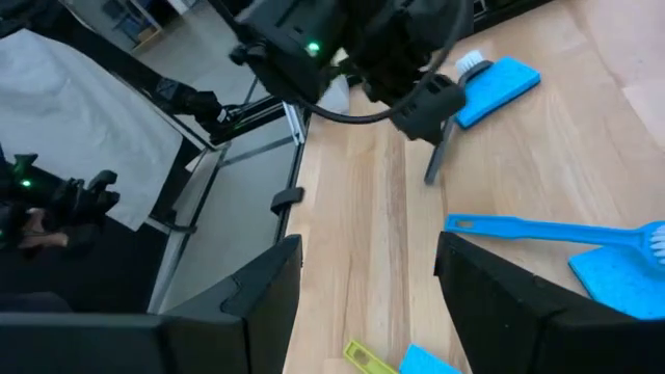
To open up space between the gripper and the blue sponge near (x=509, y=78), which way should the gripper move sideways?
left
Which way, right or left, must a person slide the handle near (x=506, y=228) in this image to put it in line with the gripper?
left
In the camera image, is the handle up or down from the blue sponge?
down
